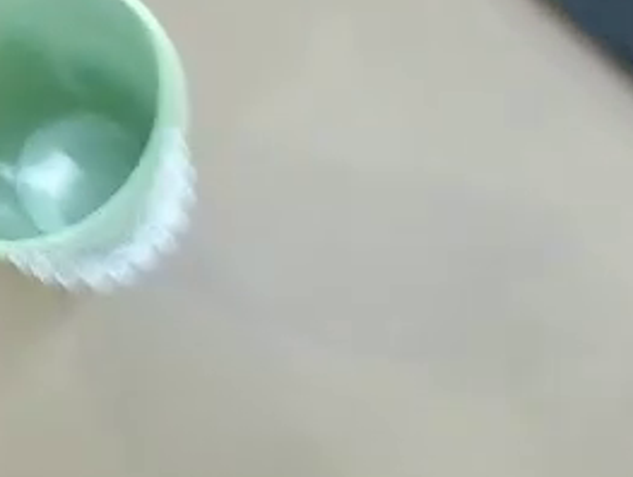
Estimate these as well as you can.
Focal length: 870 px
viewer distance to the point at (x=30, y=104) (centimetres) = 34.1
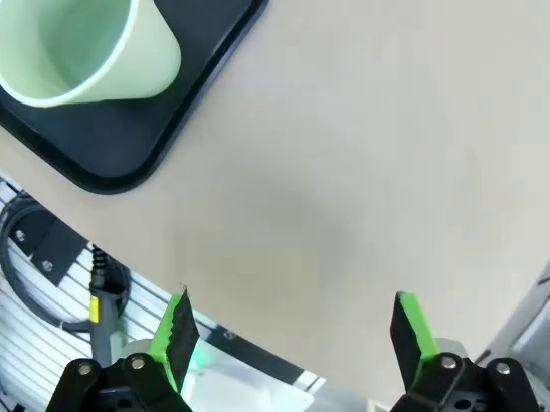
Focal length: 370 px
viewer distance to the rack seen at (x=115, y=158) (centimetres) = 30.2
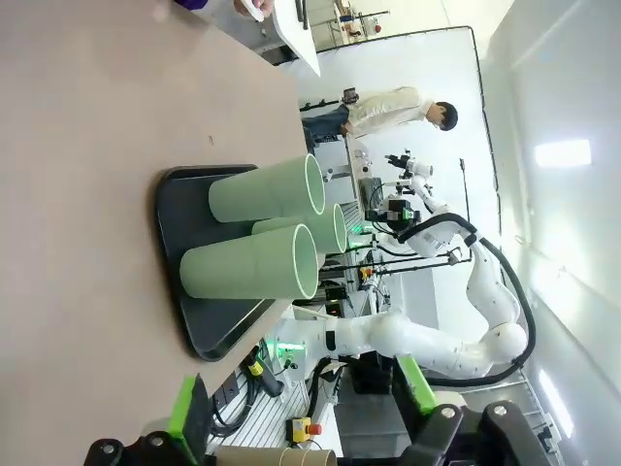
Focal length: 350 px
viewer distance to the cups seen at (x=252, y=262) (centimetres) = 37.4
